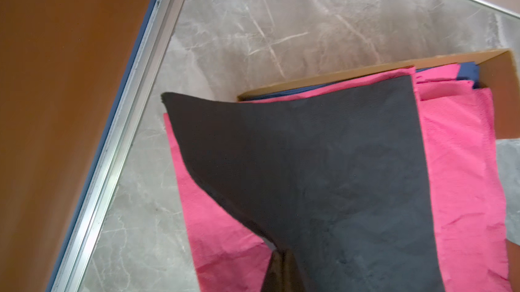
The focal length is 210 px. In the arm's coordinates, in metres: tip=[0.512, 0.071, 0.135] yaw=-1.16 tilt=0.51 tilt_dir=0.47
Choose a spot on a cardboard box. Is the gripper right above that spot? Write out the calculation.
Cardboard box: at (499, 77)
Going straight down, the gripper lands at: (288, 201)
Error right in the image ≈ 0.164 m
Error up in the image ≈ 0.100 m
Image right, in the arm's axes = (cos(yaw), sin(yaw)) = (cos(-1.16), sin(-1.16)) = (0.399, -0.917)
Image up, in the arm's axes = (-sin(yaw), cos(yaw)) = (0.917, 0.399)
Move = error right * image right + error up * image up = 0.164 * (0.399, -0.917) + 0.100 * (0.917, 0.399) = (0.157, -0.110) m
Target = tip + move = (0.512, 0.071) + (0.157, -0.110) = (0.669, -0.039) m
Distance to move = sqrt(0.157^2 + (-0.110)^2) = 0.192 m
Lined up (within 0.02 m)? 0.192 >= 0.02, so no
